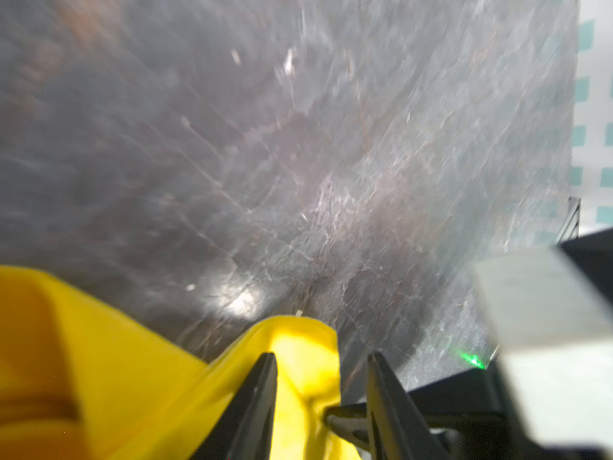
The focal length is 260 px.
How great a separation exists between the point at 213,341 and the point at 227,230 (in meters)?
0.04

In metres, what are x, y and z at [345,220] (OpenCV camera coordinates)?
(0.019, -0.005, 0.121)

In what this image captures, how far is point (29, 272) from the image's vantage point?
6.5 centimetres

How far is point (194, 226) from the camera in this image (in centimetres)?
8.6

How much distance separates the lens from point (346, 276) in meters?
0.13

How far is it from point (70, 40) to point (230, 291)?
77mm

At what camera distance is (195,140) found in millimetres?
81

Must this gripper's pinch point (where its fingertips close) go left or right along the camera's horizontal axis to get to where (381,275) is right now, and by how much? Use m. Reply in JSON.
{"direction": "right", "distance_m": 0.038}

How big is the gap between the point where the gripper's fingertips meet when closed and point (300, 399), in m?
0.04

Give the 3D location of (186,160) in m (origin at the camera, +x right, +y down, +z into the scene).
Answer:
(-0.037, -0.020, 0.081)

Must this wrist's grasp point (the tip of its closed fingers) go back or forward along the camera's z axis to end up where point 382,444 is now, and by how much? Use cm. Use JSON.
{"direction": "back", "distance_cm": 3.1}

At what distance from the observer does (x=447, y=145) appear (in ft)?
0.52

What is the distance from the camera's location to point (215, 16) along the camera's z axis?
7.8 cm

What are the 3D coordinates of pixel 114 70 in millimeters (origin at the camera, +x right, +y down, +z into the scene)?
(-50, -39, 69)

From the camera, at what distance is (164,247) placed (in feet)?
0.27

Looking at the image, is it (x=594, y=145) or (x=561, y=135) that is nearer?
(x=561, y=135)

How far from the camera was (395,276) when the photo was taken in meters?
0.15

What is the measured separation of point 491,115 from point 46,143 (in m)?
0.24

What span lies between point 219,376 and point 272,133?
0.271 feet

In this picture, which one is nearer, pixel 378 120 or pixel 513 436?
pixel 513 436

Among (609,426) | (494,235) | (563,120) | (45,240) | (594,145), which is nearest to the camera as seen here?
(609,426)

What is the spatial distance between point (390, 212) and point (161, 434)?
125 millimetres

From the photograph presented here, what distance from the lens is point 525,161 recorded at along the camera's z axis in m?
0.23

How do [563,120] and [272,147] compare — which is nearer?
[272,147]

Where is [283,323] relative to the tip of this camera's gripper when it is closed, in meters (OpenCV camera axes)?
(-0.014, -0.012, 0.013)

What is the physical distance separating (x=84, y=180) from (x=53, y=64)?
0.03 meters

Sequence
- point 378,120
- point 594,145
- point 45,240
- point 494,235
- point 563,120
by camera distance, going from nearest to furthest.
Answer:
point 45,240 → point 378,120 → point 494,235 → point 563,120 → point 594,145
